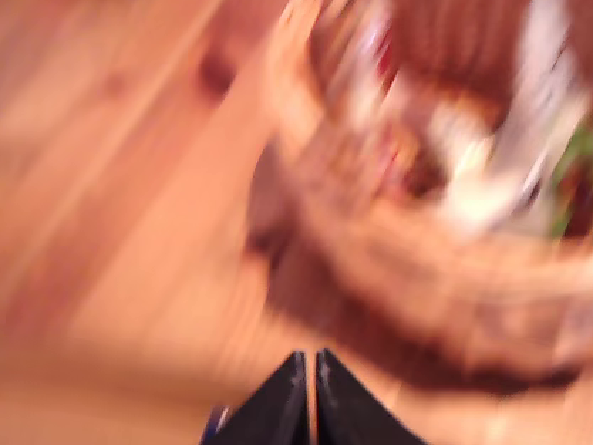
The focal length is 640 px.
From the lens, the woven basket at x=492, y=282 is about 23.6 cm away.
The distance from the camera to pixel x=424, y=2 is 35.6 cm.
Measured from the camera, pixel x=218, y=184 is 40.9 cm away.
